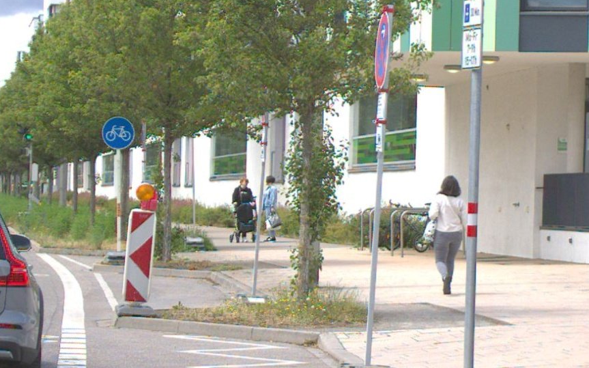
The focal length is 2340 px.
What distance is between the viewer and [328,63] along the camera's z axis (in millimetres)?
25718

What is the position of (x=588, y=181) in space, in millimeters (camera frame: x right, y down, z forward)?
(5275, -42, 42042)

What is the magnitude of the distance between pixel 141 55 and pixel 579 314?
54.4ft

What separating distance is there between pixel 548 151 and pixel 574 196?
1.60 meters

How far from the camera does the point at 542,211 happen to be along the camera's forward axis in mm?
44834

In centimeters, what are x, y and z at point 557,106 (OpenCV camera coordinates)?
(492, -143, 4374)

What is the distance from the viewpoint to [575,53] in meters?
40.7

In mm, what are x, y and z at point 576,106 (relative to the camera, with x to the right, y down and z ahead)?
(5257, -1440, 43718)

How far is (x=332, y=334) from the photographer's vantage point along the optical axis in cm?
2386

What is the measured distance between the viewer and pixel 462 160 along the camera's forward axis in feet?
171

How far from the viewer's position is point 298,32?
85.1 feet

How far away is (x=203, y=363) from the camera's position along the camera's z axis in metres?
21.0

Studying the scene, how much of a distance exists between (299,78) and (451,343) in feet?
13.5

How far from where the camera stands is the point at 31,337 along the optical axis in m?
15.8

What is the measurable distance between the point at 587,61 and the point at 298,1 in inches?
719

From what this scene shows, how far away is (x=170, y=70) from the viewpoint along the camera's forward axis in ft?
136
